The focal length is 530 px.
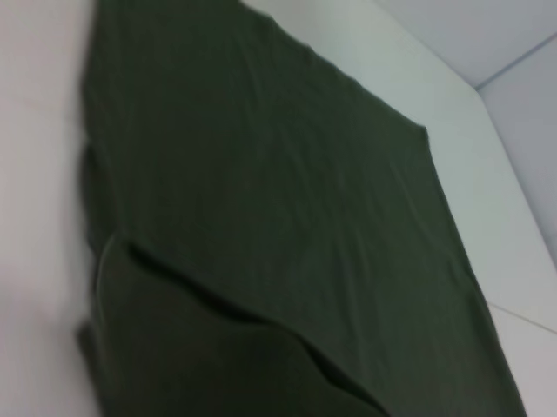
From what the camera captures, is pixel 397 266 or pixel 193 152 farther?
pixel 397 266

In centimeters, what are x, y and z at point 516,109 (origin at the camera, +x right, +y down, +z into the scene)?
(46.5, -19.5, 102.2)

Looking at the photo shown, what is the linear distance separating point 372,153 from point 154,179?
0.32m

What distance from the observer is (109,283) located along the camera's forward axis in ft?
0.94

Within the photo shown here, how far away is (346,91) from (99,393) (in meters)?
0.48

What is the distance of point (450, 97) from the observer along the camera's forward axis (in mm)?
944

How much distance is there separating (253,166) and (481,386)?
0.31 metres

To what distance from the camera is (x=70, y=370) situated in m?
0.25

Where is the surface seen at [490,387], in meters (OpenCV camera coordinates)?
(0.211, 0.171, 0.520)

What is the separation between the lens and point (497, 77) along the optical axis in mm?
1069

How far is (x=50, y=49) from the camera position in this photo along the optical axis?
34.9 cm

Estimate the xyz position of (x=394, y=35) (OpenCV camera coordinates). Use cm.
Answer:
(20.4, -29.7, 89.5)

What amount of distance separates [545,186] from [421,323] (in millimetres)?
586

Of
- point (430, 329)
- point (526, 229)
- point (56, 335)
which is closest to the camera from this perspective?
point (56, 335)

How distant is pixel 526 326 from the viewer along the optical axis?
674 mm

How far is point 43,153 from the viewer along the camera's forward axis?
0.995 feet

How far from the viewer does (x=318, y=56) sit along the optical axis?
63.7cm

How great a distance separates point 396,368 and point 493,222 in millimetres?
426

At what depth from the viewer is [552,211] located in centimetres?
92.5

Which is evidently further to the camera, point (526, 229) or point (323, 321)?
point (526, 229)

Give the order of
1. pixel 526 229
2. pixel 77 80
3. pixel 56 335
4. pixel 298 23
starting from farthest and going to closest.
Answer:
pixel 526 229, pixel 298 23, pixel 77 80, pixel 56 335

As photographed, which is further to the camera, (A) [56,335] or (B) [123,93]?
(B) [123,93]

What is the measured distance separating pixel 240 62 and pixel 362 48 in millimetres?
316
